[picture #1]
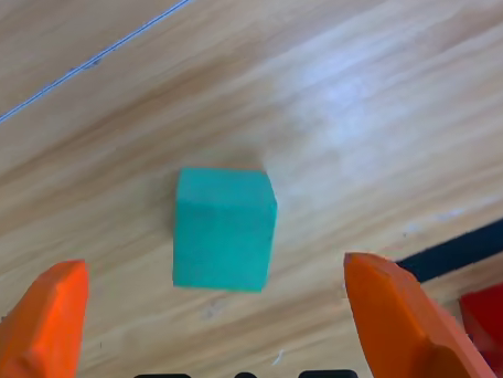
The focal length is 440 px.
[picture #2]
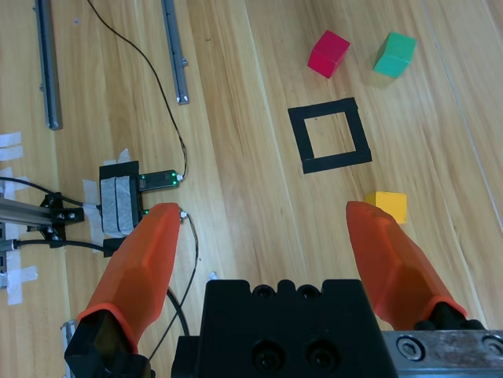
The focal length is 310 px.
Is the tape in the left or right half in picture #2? left
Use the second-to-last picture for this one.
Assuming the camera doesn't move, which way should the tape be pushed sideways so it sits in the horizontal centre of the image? left
